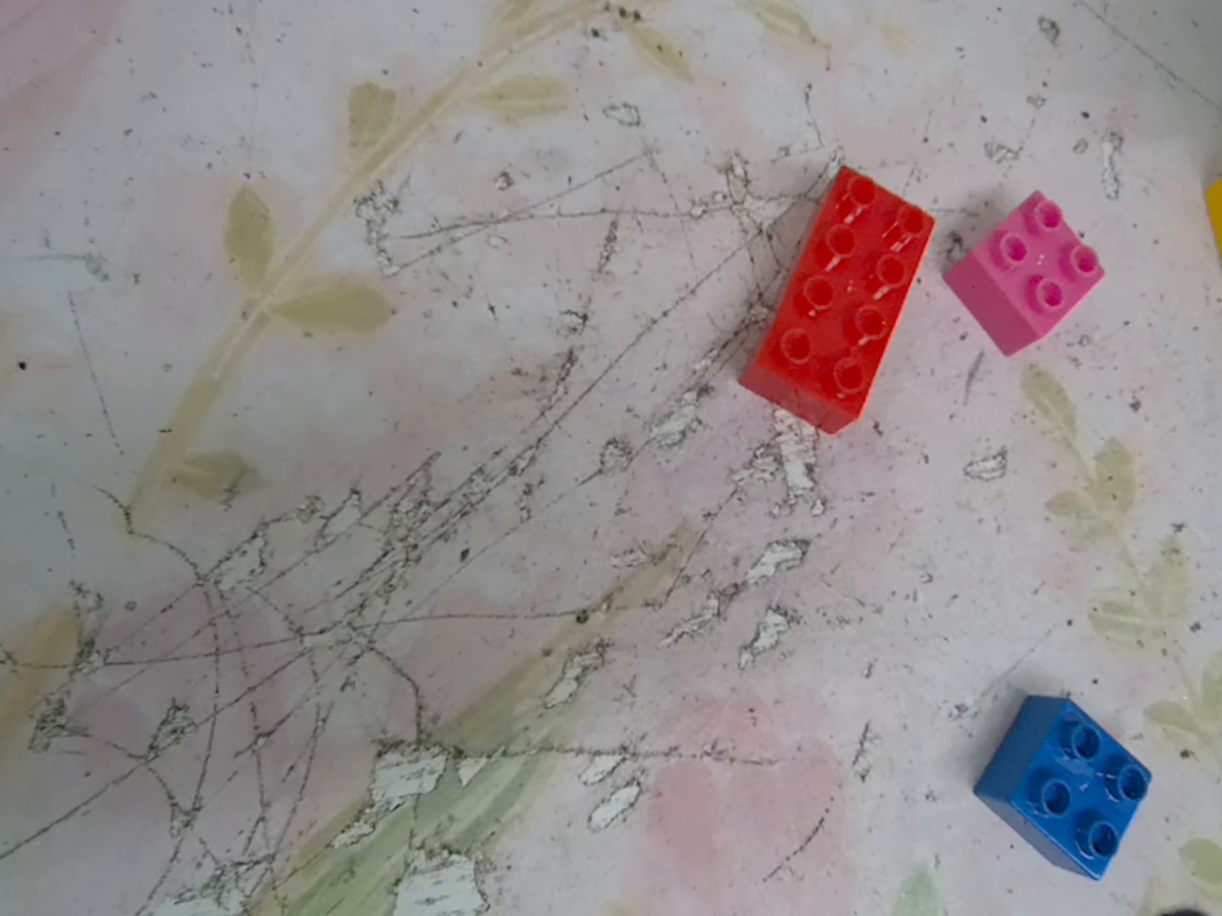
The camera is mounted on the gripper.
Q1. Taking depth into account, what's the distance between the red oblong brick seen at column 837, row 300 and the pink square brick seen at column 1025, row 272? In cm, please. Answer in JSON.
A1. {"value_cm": 6.2}

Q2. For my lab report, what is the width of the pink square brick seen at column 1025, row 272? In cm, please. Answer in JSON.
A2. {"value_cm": 3.7}

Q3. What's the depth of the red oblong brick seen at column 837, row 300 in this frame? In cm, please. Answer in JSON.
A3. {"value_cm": 24.9}

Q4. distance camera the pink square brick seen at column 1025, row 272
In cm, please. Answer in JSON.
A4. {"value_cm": 26.9}

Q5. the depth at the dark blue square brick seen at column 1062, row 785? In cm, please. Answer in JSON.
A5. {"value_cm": 23.6}

